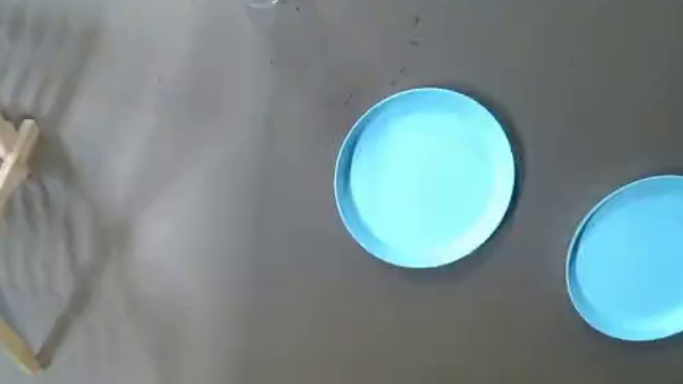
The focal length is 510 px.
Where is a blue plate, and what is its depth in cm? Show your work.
Position in the image: (425, 168)
Opposite edges: (335, 178), (514, 178)
Size in pixels = 514 - 335 = 179 px
Actual size: about 18.6 cm
Distance = focal length * actual size / size in pixels = 510 * 18.6 / 179 = 53.0 cm
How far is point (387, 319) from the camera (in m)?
0.591
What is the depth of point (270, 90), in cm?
52.4
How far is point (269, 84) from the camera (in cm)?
52.3
